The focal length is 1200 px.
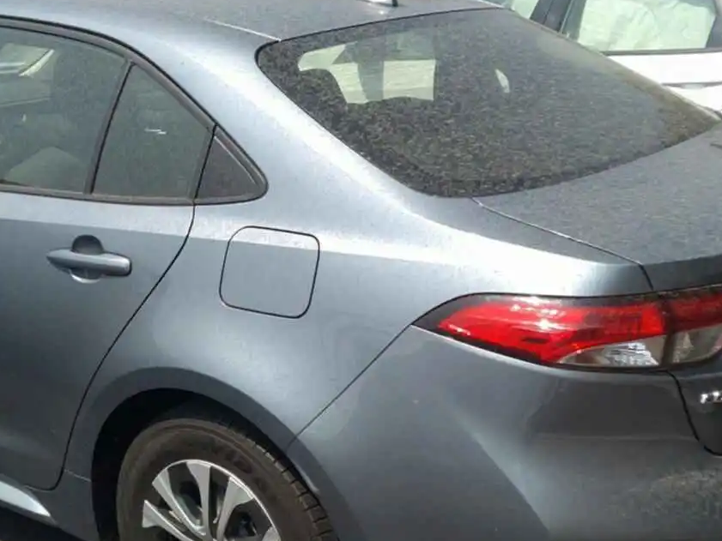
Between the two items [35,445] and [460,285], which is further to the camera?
[35,445]

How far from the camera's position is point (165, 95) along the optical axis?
9.74ft

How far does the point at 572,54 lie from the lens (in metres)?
3.64

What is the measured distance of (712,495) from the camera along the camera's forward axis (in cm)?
244

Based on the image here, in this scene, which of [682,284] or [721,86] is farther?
[721,86]

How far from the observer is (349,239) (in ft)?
8.38

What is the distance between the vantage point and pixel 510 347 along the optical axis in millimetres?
2364

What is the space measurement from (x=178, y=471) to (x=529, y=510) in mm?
892

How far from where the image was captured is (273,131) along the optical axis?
9.06ft

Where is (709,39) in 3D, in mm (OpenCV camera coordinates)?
(1584, -1055, 5657)

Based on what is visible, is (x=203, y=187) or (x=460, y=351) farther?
(x=203, y=187)

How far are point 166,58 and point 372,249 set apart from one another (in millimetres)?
838

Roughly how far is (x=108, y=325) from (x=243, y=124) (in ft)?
1.91

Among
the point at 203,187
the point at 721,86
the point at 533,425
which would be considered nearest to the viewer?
the point at 533,425

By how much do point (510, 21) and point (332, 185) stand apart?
4.21ft

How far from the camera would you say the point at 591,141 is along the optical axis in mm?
3021

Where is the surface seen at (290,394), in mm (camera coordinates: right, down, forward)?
(-150, 265, 2551)

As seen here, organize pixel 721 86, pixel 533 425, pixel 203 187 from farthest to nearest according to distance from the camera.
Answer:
1. pixel 721 86
2. pixel 203 187
3. pixel 533 425

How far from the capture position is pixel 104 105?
3.09 m

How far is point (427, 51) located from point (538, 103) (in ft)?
1.08

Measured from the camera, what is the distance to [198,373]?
2665 millimetres

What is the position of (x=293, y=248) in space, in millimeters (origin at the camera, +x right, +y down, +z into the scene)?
(-148, -48, 2616)

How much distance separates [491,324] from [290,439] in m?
0.51
